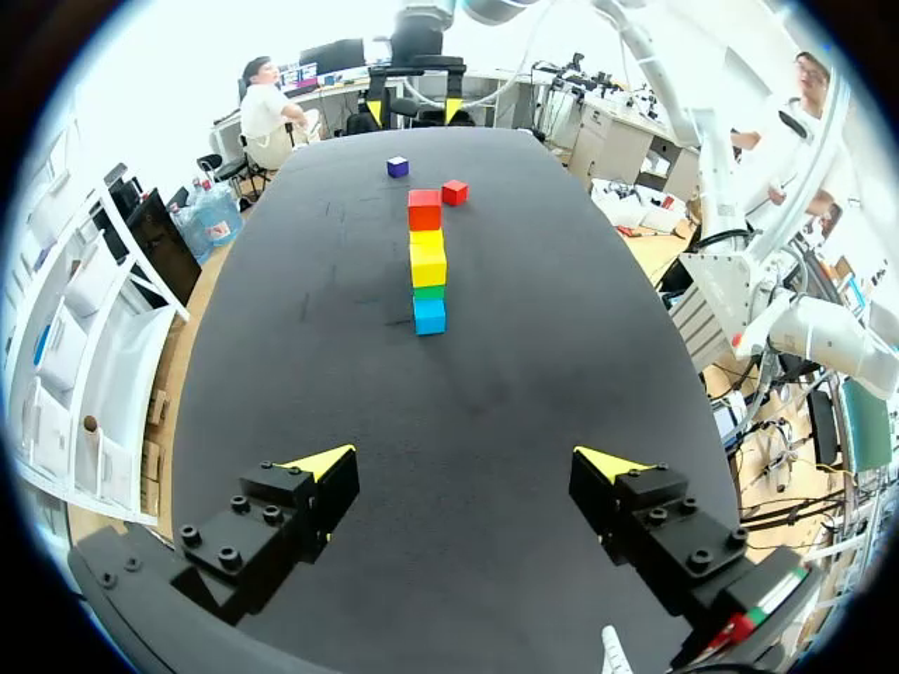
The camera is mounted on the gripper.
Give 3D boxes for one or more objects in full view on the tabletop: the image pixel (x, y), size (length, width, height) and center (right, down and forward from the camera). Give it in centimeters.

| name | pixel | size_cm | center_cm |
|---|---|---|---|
| blue cube | [429, 313] | [2.9, 2.6, 3.4] | [-2.0, -1.7, 30.9] |

